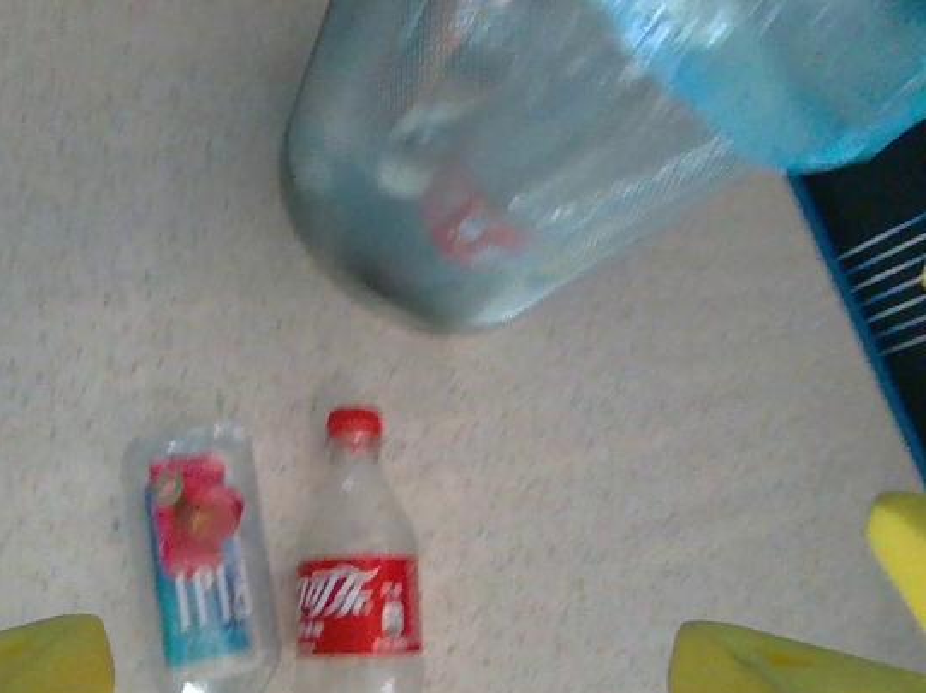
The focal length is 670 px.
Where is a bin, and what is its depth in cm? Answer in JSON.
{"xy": [481, 171], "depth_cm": 30.2}
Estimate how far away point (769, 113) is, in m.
0.22
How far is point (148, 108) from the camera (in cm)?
41.2
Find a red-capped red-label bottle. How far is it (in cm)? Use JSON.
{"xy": [358, 616], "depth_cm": 30.4}
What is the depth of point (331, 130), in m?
0.35
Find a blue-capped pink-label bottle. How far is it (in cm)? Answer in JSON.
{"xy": [199, 591], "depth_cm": 28.4}
